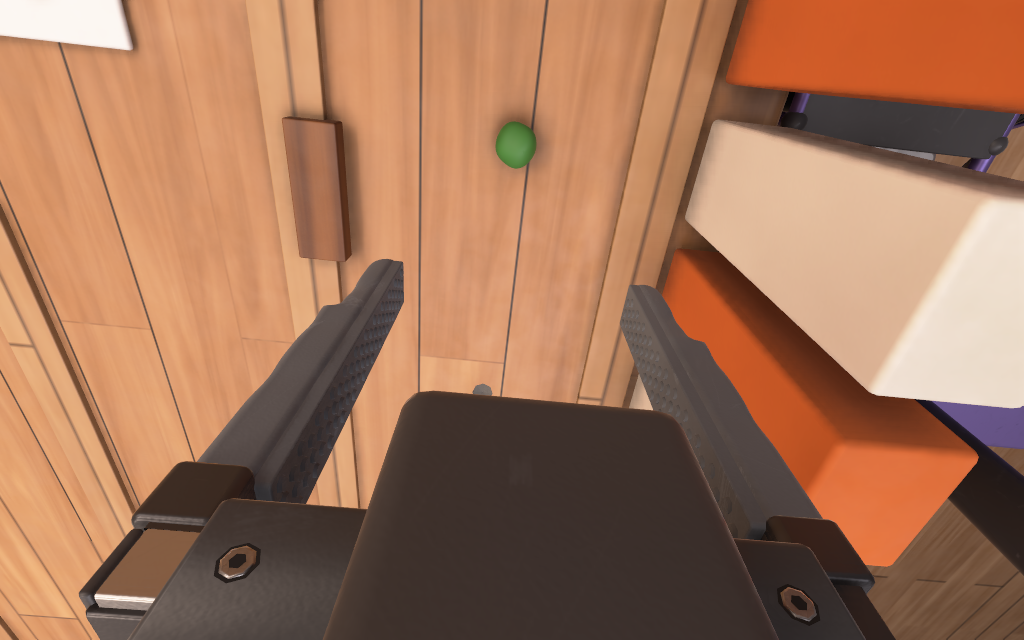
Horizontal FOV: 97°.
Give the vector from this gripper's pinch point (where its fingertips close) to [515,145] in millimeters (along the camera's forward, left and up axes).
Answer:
(255, -2, 152)

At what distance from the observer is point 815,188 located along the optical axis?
0.922 ft

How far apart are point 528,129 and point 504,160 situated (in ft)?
0.117

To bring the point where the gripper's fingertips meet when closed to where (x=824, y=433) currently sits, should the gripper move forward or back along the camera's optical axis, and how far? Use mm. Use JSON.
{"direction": "forward", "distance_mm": 85}

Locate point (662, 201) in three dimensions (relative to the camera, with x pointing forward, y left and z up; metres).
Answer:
(0.471, -0.155, 0.122)

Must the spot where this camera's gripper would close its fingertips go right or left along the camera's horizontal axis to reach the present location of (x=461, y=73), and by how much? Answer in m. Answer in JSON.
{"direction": "left", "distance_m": 0.048}

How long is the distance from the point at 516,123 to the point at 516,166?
3.8cm

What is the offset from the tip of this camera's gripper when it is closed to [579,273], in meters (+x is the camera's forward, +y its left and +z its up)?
(0.352, -0.076, 0.043)

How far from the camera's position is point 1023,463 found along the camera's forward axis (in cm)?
175.5

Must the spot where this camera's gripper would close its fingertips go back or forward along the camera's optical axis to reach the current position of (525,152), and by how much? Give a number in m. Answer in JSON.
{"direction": "forward", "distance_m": 0.258}

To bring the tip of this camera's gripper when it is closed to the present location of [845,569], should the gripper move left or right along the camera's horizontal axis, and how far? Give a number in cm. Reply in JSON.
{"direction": "right", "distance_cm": 5.0}

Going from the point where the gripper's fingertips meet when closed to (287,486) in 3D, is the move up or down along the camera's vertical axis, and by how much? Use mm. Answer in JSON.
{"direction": "down", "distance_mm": 40}

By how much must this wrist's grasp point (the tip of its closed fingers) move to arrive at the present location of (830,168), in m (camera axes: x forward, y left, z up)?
(0.101, -0.187, 0.079)

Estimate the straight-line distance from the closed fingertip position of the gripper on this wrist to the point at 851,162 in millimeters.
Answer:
220

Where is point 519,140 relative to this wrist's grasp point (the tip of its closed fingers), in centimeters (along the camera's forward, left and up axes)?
(25.3, -0.6, 15.6)

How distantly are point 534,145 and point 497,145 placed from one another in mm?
35

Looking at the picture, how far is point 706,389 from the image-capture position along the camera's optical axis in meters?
0.111

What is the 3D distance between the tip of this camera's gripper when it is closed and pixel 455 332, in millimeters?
400

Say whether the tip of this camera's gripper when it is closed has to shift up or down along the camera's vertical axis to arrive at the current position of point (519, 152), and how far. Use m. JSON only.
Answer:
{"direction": "up", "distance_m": 0.146}

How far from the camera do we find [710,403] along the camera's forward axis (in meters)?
0.106
